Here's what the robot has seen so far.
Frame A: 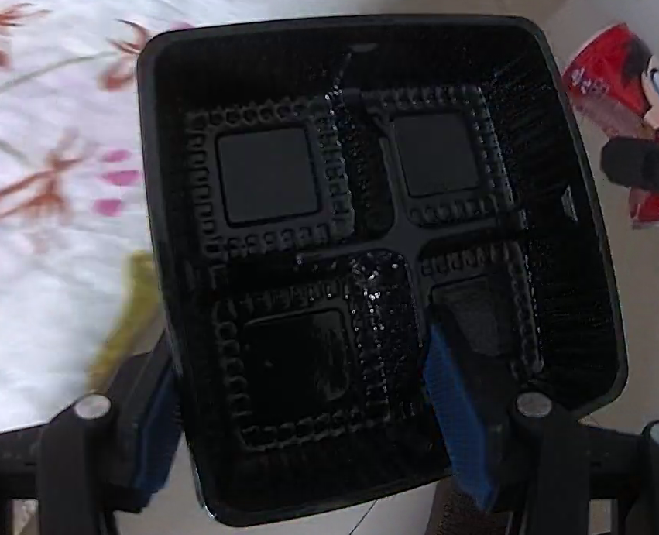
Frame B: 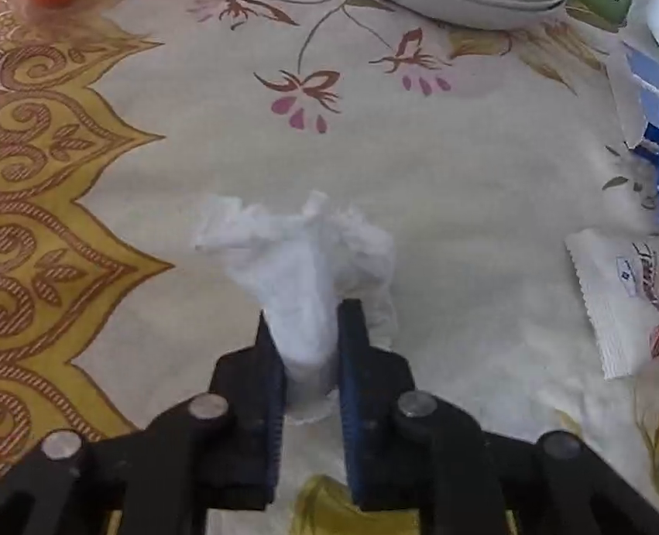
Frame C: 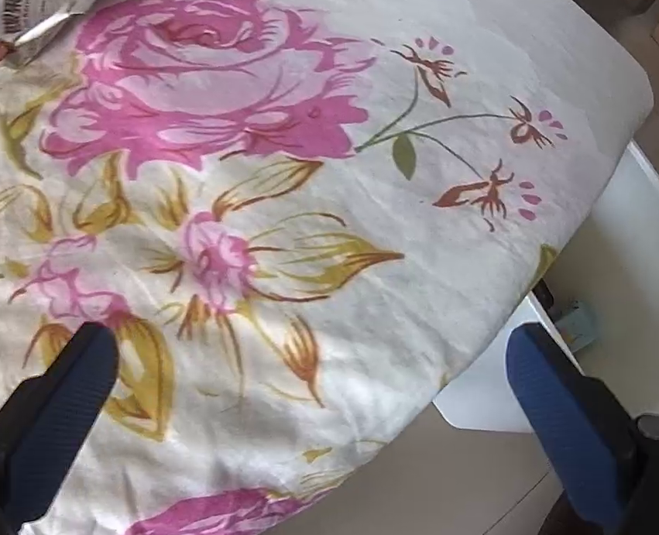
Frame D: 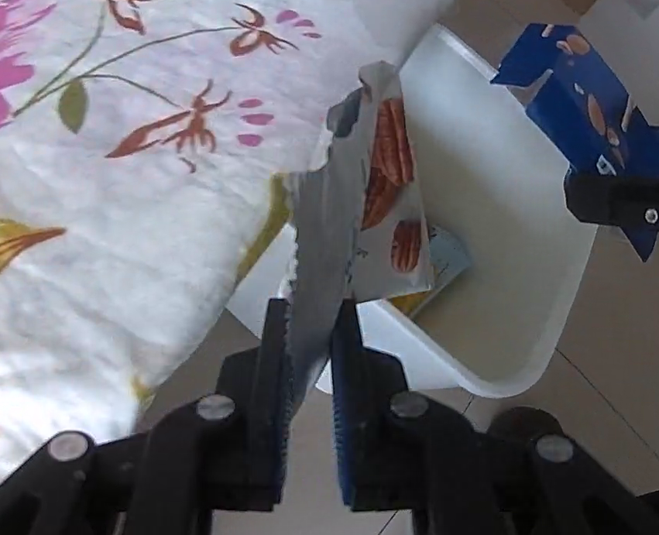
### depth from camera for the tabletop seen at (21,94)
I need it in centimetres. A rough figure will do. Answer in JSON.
{"value_cm": 15}

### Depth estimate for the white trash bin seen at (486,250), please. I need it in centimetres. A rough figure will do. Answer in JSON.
{"value_cm": 45}

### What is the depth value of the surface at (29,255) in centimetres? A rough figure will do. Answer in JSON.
{"value_cm": 13}

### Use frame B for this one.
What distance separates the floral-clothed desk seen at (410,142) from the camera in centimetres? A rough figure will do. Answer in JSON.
{"value_cm": 19}

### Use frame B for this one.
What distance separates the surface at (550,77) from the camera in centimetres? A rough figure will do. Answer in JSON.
{"value_cm": 24}

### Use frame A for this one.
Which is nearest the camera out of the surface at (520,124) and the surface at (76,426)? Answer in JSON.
{"value": "surface at (76,426)"}

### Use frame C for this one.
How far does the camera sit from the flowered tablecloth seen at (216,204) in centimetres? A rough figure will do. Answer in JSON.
{"value_cm": 20}

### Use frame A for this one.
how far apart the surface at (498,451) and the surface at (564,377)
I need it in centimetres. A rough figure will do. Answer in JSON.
{"value_cm": 7}

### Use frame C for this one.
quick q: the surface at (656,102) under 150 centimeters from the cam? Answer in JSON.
{"value": true}

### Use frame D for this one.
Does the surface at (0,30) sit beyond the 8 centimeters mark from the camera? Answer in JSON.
{"value": true}

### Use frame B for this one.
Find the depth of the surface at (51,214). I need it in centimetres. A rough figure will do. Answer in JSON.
{"value_cm": 14}

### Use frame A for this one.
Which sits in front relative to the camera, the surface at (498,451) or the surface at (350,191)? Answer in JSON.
{"value": "surface at (498,451)"}

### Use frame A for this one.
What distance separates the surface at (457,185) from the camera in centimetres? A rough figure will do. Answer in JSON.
{"value_cm": 13}

